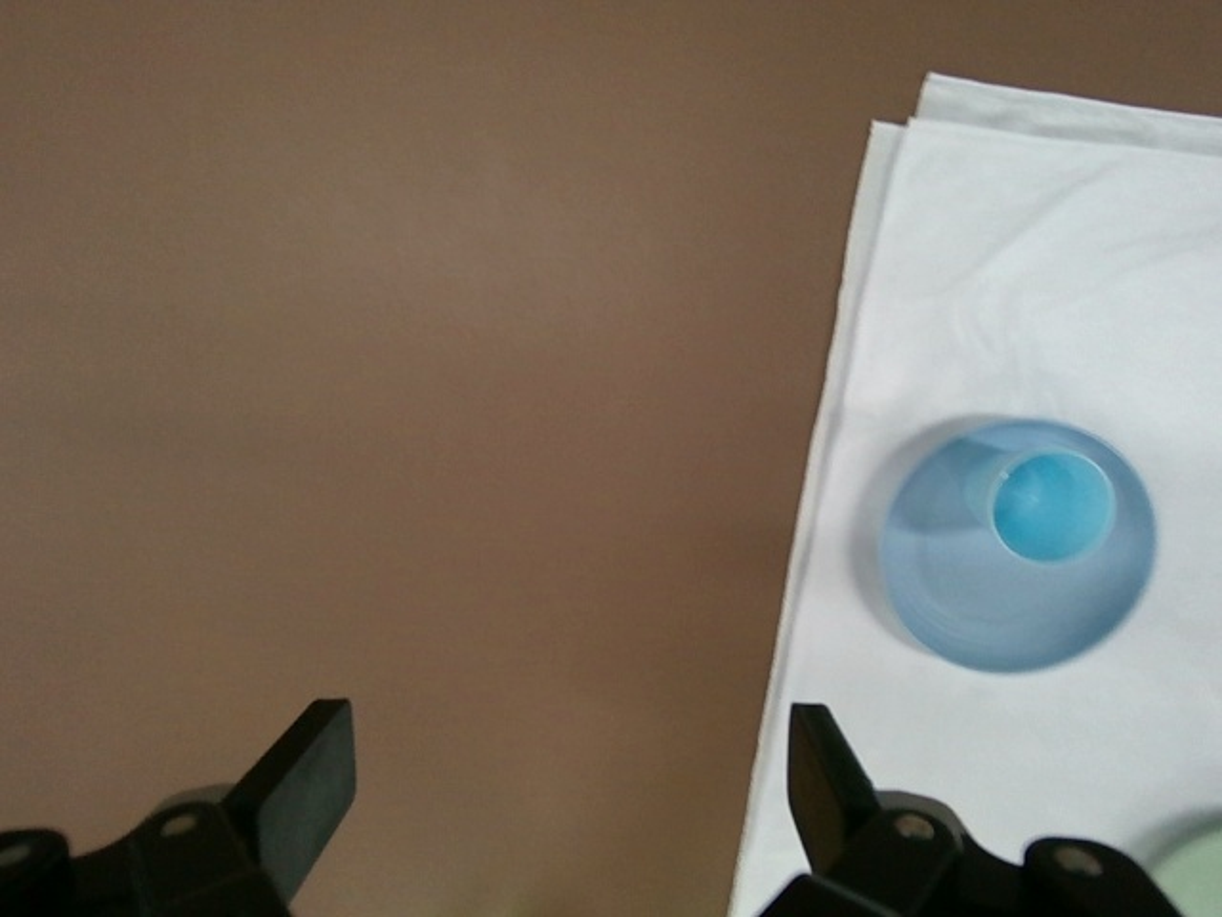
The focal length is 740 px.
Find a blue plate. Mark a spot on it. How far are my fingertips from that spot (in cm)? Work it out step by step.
Where the fingertips would meet: pixel (570, 746), depth ~ 16.4 cm
Blue plate: pixel (990, 610), depth ~ 57.2 cm
Ahead = object depth - fingertip depth = 57.2 - 16.4 = 40.8 cm
Right of the fingertips ~ 30.0 cm
Down from the fingertips ~ 4.9 cm
Straight-line distance = sqrt(ahead**2 + right**2 + down**2) = sqrt(40.8**2 + 30.0**2 + 4.9**2) = 50.9 cm
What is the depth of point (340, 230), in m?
0.58
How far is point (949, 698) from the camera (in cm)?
59.4
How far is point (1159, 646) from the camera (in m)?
0.57
